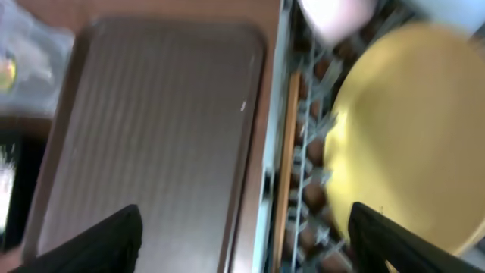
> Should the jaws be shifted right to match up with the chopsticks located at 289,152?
yes
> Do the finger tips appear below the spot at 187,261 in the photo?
no
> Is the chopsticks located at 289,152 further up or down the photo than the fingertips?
up
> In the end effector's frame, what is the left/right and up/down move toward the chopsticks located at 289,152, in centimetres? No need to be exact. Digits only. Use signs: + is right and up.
6, -7
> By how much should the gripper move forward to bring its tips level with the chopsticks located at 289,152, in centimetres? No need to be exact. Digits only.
19
